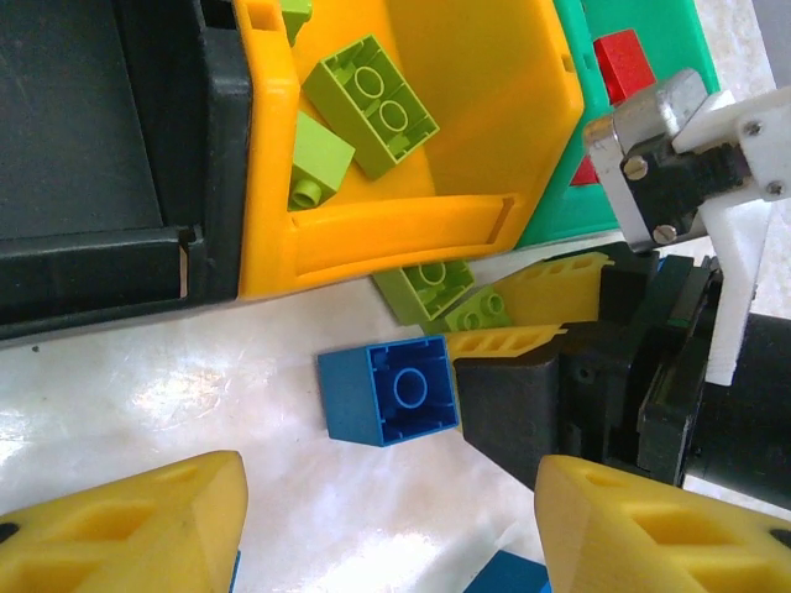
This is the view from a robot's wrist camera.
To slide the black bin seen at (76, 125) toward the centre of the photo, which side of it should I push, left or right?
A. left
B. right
A. left

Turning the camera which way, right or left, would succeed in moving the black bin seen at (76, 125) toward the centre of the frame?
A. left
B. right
A. left

